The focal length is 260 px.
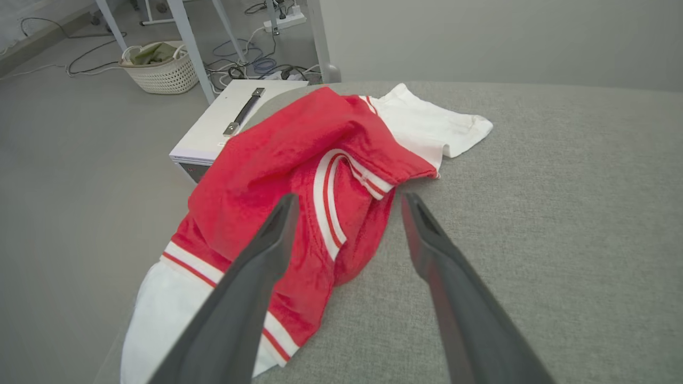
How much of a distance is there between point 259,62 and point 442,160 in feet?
3.97

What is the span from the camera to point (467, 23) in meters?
0.47

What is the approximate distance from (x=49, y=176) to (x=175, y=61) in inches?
27.35

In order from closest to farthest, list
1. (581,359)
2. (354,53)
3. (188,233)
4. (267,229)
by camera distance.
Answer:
(267,229) → (581,359) → (188,233) → (354,53)

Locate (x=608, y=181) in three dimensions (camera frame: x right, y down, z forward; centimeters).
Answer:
(22.7, -0.2, 20.9)

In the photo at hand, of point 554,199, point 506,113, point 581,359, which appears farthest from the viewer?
point 506,113

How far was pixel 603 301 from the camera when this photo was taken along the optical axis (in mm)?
160

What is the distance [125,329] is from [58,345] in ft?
2.30

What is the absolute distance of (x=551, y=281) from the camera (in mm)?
172

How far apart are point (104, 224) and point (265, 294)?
103.2 centimetres

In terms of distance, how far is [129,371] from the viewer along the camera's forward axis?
16.5 cm

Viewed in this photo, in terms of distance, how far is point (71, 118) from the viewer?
4.037 feet

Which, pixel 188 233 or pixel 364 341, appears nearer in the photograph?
pixel 364 341

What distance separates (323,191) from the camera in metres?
0.19

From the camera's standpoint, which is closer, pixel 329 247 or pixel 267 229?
pixel 267 229

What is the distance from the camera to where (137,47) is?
1091 mm

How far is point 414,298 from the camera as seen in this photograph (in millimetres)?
180

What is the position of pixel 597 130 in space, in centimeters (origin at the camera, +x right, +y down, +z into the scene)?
(25.6, -5.3, 24.6)

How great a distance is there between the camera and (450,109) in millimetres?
299

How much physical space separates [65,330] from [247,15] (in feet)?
5.85

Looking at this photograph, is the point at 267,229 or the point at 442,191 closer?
the point at 267,229

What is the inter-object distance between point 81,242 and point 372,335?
3.354 ft

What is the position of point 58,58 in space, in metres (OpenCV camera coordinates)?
(-1.972, -0.880, 1.704)
